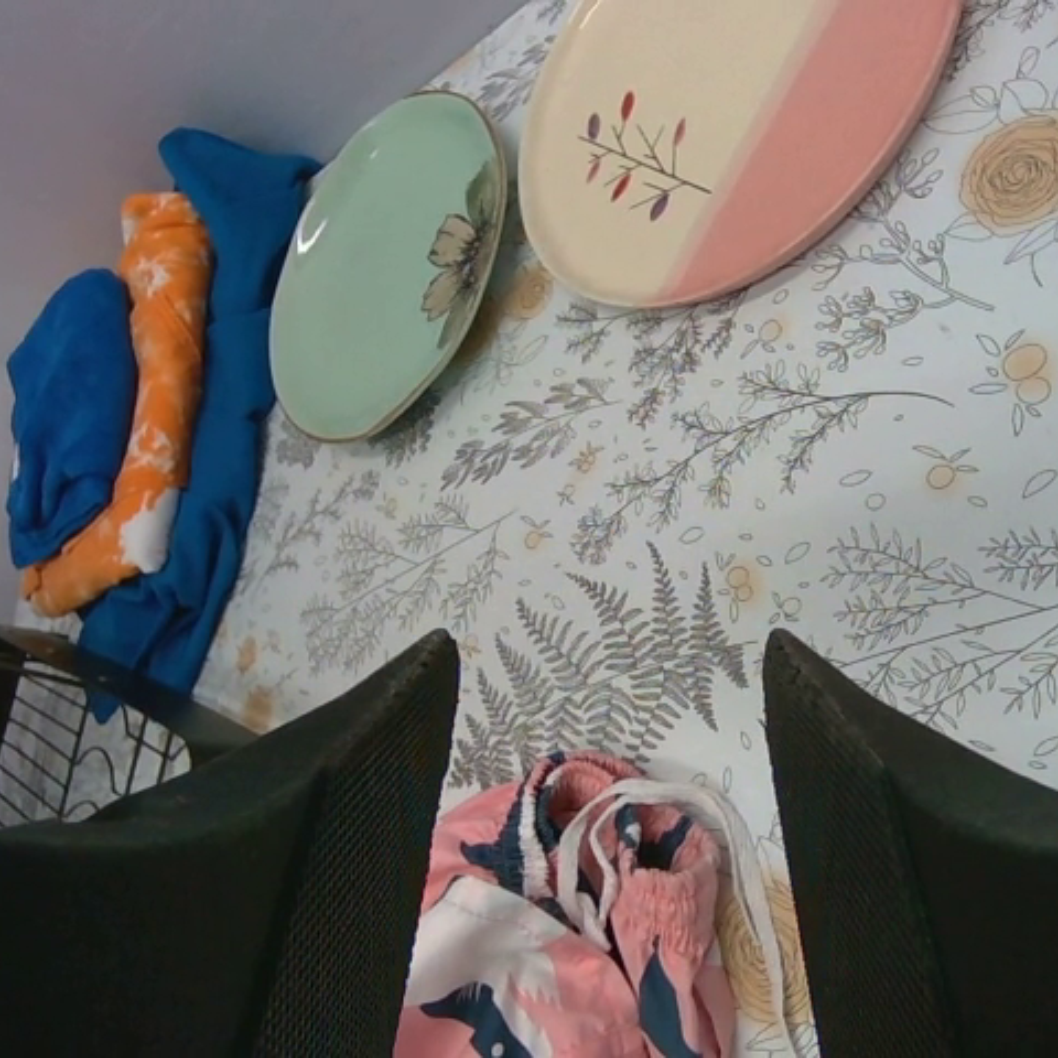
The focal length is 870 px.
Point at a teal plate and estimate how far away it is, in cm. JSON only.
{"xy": [386, 270], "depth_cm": 48.2}
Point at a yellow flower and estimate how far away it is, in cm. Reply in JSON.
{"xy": [1023, 175], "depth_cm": 27.6}
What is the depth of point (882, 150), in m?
0.29
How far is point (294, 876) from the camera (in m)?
0.07
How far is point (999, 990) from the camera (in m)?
0.06
